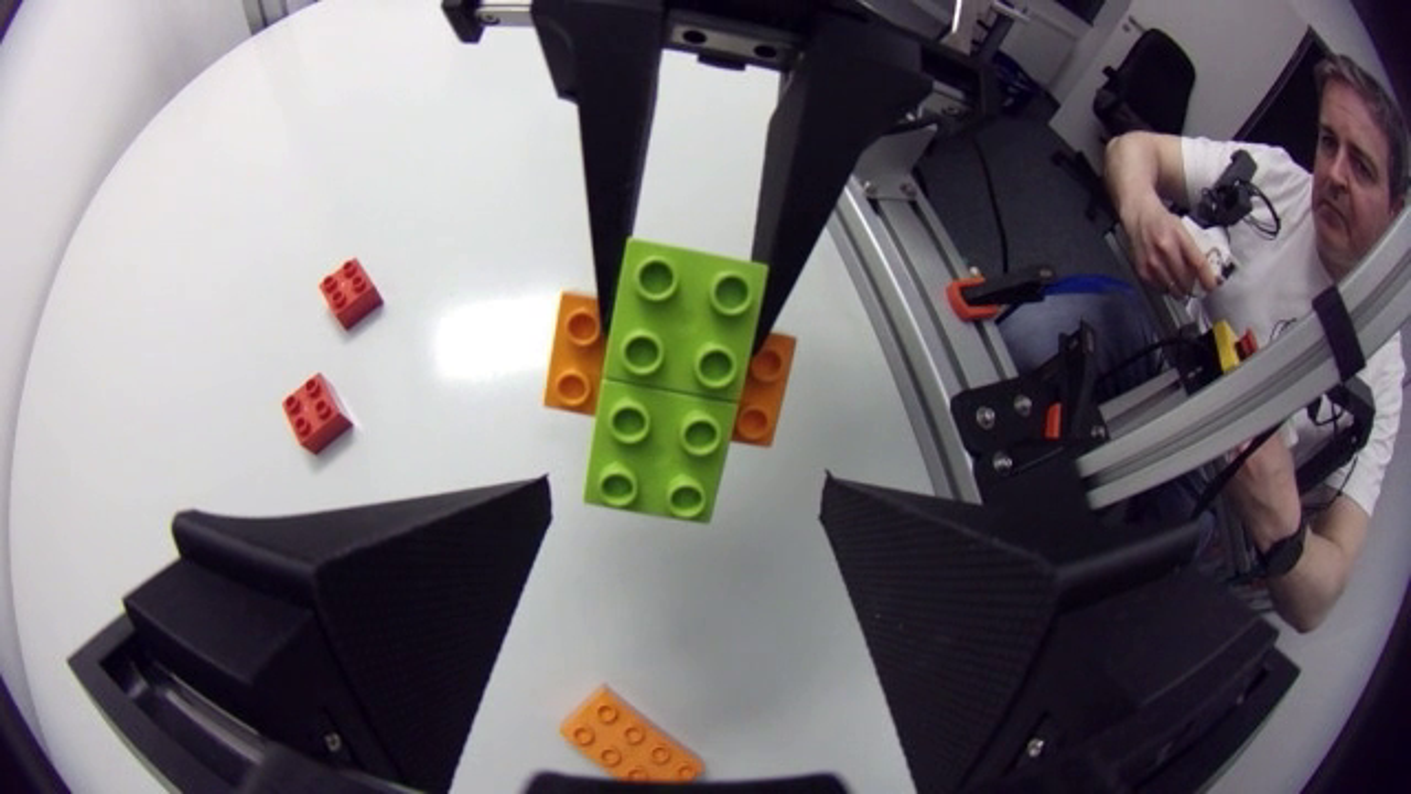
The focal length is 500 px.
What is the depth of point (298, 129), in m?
0.335
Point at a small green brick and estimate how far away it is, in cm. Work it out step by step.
Pixel: (688, 290)
Edges: (613, 307), (751, 335)
Size in the image = sqrt((751 - 613)^2 + (335 - 307)^2) = 141 px
True size ≈ 3.0 cm
Distance = focal length * true size / size in the image = 500 * 3.0 / 141 = 10.6 cm
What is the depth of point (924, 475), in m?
0.281
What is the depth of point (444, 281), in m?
0.288
